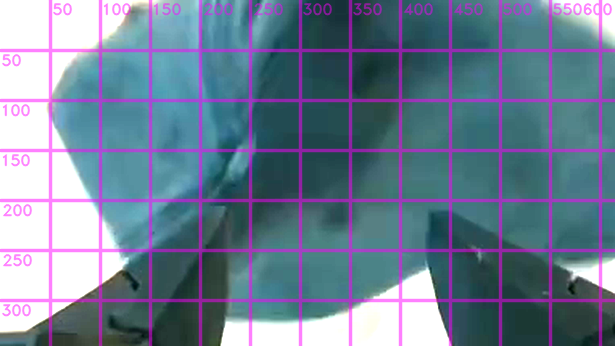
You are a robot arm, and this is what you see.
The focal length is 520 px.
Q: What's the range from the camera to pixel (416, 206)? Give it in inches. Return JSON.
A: {"result_in": 10.5}
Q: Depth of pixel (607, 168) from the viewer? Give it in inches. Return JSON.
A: {"result_in": 11.7}
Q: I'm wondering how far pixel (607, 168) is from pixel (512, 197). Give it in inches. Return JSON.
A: {"result_in": 2.5}
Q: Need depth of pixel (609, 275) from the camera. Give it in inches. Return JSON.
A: {"result_in": 13.3}
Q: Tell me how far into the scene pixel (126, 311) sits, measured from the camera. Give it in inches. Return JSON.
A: {"result_in": 2.5}
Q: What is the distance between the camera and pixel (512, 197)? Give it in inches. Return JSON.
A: {"result_in": 11.2}
